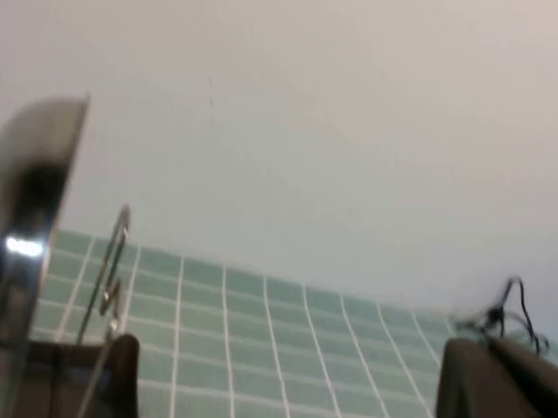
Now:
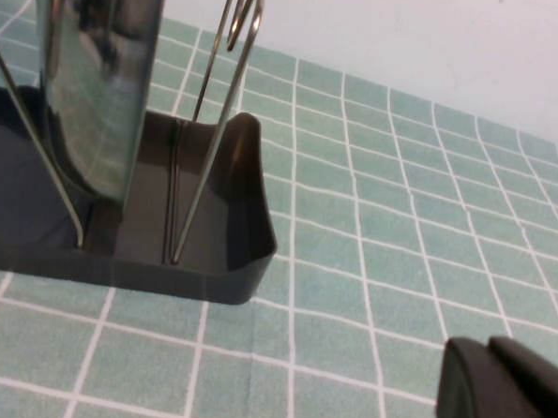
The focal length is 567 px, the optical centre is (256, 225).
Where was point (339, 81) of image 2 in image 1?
[220, 275]
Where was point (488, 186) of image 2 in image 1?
[352, 362]
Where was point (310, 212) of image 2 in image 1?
[188, 416]
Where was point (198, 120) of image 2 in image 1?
[84, 335]
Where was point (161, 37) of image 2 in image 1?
[55, 250]
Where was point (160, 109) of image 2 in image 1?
[48, 328]
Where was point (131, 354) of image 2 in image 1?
out of view
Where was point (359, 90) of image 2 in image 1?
[238, 280]
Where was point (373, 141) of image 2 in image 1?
[250, 330]
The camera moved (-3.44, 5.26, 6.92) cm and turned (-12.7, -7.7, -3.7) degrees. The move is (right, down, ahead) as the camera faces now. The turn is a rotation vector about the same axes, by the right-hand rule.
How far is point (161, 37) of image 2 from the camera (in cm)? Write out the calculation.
In image 1: (55, 250)
Lens distortion: small
With the camera's turn undone = (55, 250) rotated by (12.7, 7.7, 3.7) degrees = (138, 114)
Shift in y = 114 - 37 = 77 px
Pixels from centre = 114 - 225 = -111 px
Depth = (focal length * move down - pixels from centre * move ahead) / shift = (567 * 5.26 - (-111) * 6.92) / 77 = (2982.42 - (-768.12)) / 77 = 3750.54 / 77 = 48.7 cm
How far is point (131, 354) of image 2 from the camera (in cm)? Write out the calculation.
In image 1: out of view, so can't triangulate
Depth ≈ 26.7 cm
